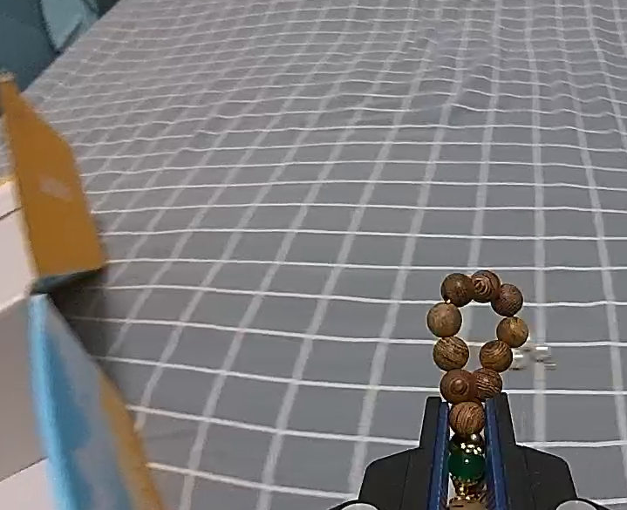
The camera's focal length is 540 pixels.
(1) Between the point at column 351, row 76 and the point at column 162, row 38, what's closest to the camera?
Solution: Closer: the point at column 351, row 76
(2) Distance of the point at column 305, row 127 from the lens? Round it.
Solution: It's about 23 in away.
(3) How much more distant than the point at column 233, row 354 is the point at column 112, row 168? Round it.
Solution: Roughly 10 in farther from the camera.
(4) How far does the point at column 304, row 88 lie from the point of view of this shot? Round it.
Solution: 26 in, roughly.
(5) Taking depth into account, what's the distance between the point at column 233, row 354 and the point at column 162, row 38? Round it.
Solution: It's about 30 in.
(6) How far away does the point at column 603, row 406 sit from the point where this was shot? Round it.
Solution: I'd estimate 11 in.
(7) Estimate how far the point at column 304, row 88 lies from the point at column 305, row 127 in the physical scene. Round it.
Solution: About 4 in apart.
